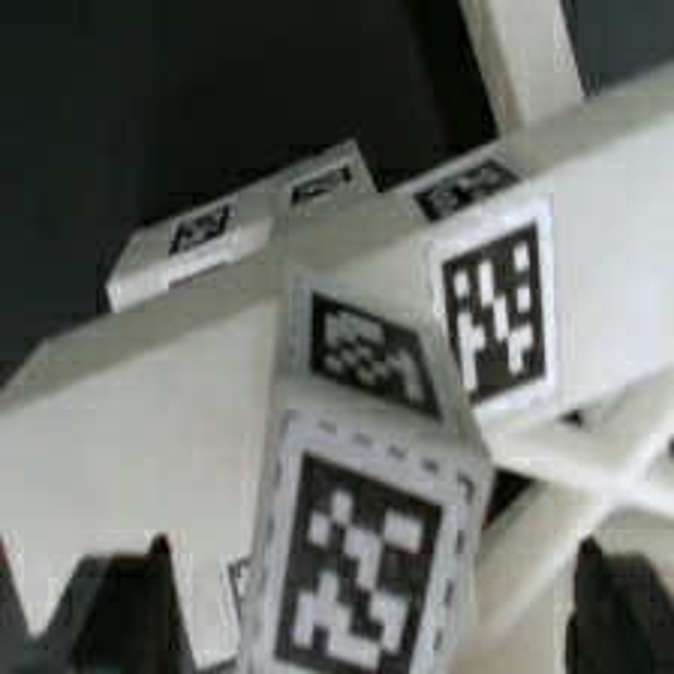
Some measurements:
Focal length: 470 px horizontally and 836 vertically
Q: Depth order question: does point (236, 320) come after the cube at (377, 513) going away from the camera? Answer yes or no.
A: yes
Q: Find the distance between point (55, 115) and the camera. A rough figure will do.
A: The depth is 18 cm.
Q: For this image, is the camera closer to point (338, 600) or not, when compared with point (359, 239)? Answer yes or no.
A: yes
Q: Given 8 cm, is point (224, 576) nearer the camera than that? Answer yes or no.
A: no
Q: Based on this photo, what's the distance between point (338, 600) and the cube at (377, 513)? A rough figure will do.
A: Just about 1 cm.
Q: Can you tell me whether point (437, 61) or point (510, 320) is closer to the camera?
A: Point (510, 320).
